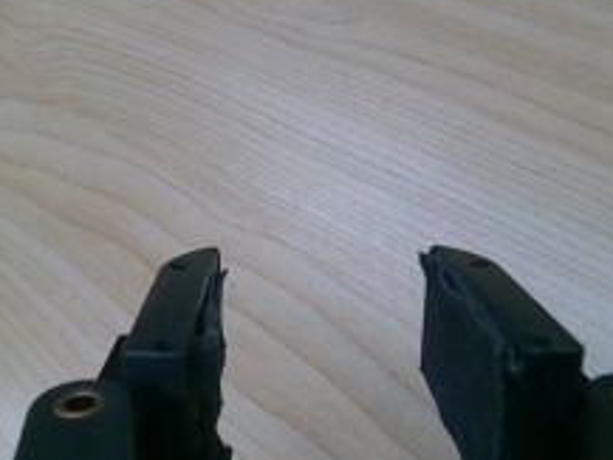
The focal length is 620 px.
I want the depth gap: how far behind point x=413, y=351 is point x=60, y=35?
Answer: 4.8 inches
Tell me which of point x=52, y=283 and point x=182, y=452 sits nearer to the lens.
Answer: point x=182, y=452
Which is the more distant of point x=69, y=410 and point x=1, y=249?
Answer: point x=1, y=249
I'm wondering how far point x=182, y=452 is from point x=52, y=283.
Answer: 6.2 inches
From the viewpoint of this shot, is point x=340, y=52 under 7 inches away?
Answer: no
Between point x=1, y=249 and point x=340, y=52, how far is it?
Answer: 5.9 inches
What's the 3D distance point x=69, y=410 to point x=60, y=35?
Answer: 10.5 inches
